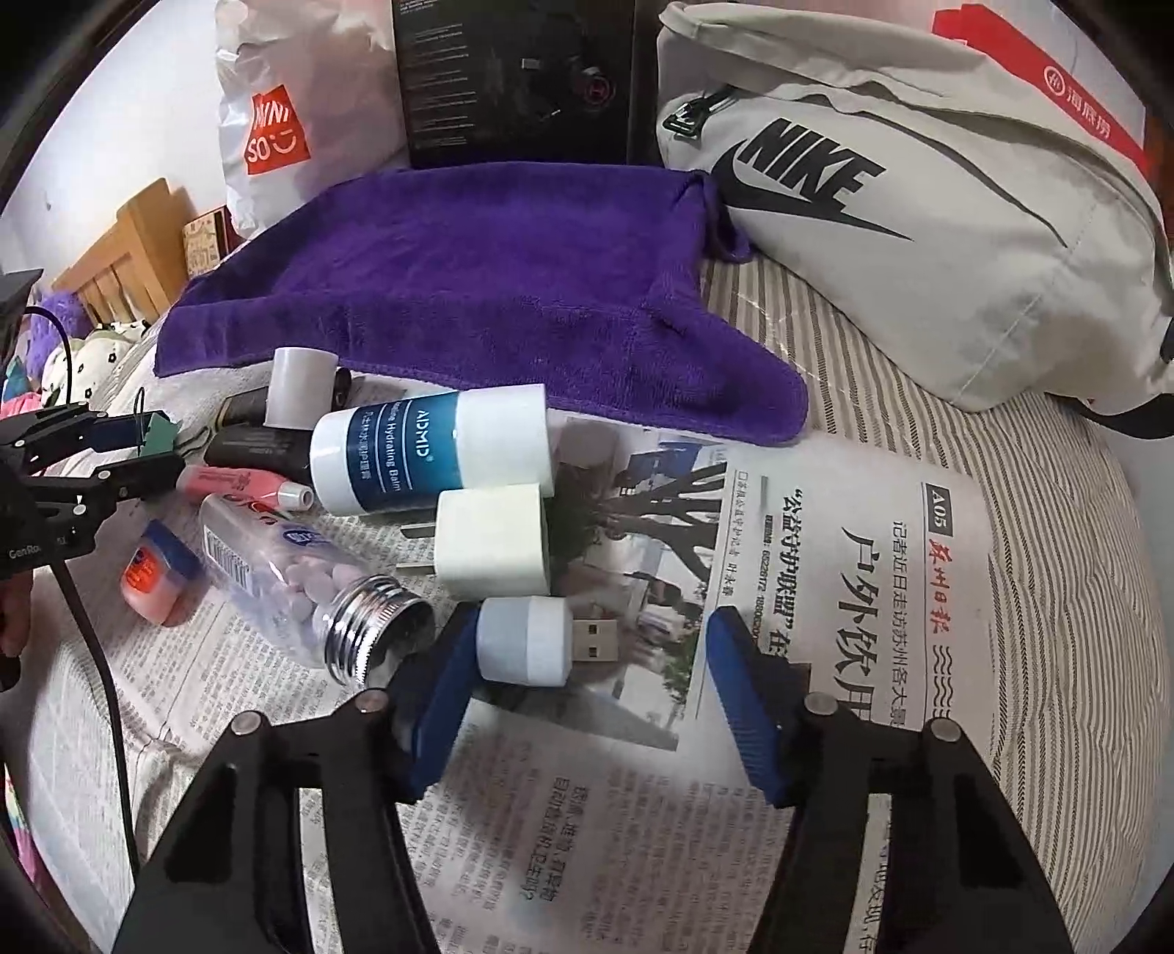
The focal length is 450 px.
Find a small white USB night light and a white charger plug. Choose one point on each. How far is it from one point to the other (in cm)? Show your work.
Small white USB night light: pixel (539, 641), depth ≈ 10.2 cm
White charger plug: pixel (491, 543), depth ≈ 11.1 cm
Gap in the image plane ≈ 2.6 cm
Depth gap = 11.1 − 10.2 = 0.9 cm
Total distance = √(gap in the image plane² + depth gap²) = √(2.6² + 0.9²) = 2.8 cm
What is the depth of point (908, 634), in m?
0.118
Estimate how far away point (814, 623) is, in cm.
12.2
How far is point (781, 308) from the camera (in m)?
0.222
